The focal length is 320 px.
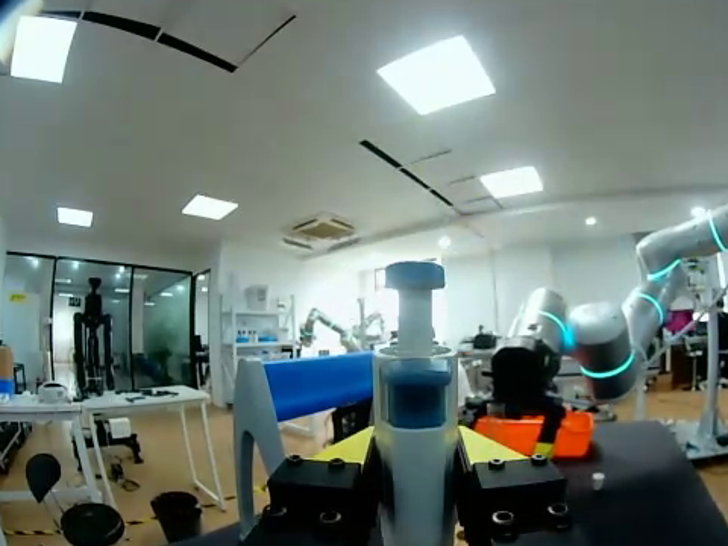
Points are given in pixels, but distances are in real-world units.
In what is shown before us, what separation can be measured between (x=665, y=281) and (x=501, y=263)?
16.764 ft

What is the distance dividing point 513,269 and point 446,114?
375.8 cm

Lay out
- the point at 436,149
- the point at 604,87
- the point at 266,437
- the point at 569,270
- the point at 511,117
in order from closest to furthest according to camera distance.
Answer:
the point at 266,437 < the point at 604,87 < the point at 511,117 < the point at 436,149 < the point at 569,270

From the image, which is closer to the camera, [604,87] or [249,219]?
[604,87]

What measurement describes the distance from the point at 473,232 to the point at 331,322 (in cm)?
268.7

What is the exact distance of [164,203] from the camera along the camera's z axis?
3337mm

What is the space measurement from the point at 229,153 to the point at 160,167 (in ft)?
2.59

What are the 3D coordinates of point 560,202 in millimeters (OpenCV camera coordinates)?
(2384, -951, 3408)

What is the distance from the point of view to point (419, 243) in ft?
16.89

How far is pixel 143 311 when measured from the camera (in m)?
4.73

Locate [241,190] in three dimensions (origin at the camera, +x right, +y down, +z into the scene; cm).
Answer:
(-135.9, -92.5, 330.6)

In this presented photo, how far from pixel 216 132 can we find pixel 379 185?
1.81 meters

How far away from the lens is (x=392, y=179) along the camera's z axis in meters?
3.27

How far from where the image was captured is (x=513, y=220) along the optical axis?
4060 mm

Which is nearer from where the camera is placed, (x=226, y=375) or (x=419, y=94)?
(x=419, y=94)

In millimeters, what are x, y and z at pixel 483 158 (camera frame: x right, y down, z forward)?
(1080, -1113, 2771)

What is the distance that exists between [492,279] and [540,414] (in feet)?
17.84

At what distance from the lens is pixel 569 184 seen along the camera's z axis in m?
3.03

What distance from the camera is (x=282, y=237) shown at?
195.14 inches

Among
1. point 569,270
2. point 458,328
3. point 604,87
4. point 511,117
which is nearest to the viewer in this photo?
point 604,87

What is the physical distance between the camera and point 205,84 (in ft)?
5.57

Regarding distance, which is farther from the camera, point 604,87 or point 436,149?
point 436,149

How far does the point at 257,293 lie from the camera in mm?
4943
